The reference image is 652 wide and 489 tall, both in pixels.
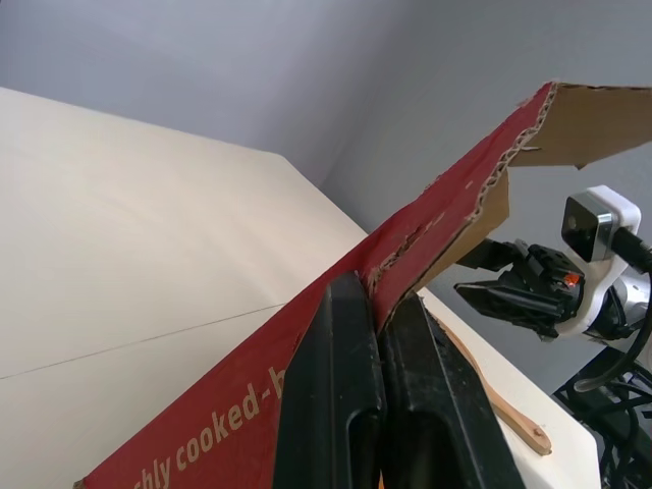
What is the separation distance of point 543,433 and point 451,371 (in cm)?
52.9

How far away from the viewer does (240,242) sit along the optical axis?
1.601ft

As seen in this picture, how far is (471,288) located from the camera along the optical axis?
0.26 meters

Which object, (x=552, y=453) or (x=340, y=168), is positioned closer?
(x=552, y=453)

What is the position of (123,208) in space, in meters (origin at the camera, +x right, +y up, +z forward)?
(-0.214, 0.039, 0.416)

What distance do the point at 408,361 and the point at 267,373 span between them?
61 mm

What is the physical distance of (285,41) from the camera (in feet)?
2.67

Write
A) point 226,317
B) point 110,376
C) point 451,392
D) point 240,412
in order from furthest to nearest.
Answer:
point 226,317
point 110,376
point 240,412
point 451,392

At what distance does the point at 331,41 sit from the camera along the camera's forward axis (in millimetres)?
874

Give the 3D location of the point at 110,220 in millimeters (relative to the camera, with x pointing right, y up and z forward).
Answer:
(-212, 25, 387)

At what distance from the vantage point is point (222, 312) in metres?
0.37

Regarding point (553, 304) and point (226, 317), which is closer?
point (553, 304)

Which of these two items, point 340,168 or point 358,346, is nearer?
point 358,346

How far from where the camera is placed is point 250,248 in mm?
489

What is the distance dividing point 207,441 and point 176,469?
0.70 inches

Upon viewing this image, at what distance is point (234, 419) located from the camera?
4.68 inches

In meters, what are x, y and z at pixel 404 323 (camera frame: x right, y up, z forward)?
(0.013, -0.013, 0.070)

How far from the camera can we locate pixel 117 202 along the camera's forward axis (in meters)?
0.42

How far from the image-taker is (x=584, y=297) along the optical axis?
0.28 metres

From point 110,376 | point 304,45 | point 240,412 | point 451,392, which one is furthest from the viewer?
point 304,45

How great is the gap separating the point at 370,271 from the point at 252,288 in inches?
13.85

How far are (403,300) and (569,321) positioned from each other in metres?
0.26

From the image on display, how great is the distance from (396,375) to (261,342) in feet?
0.22
